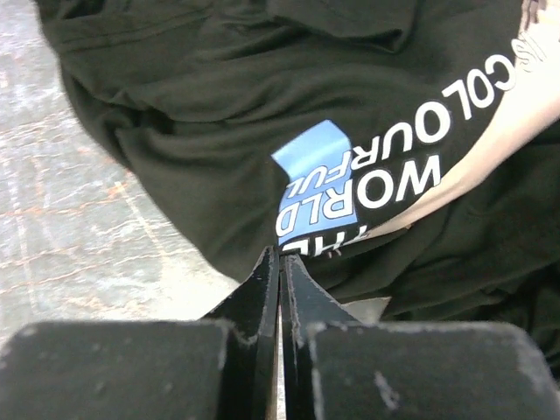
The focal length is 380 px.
The range offset of the spot at pixel [516, 268] beyond the spot at pixel [262, 277] is 1.4 inches.
Measured from the camera, the spot at pixel [217, 108] is 6.7 inches away.
The camera sees the spot at pixel [547, 77] at a depth of 5.5 inches.
Measured in 3D, the distance from the spot at pixel [547, 77] to the spot at pixel [234, 128] is 4.9 inches.
From where the picture was taken, the spot at pixel [549, 326] is about 6.0 inches away.
The distance from the camera to the spot at pixel [100, 208] is 9.1 inches.
The straight-line distance between the spot at pixel [100, 208] and the spot at pixel [516, 268] is 8.7 inches.
The segment joining the spot at pixel [549, 326] and the spot at pixel [262, 277] has a length of 5.0 inches.
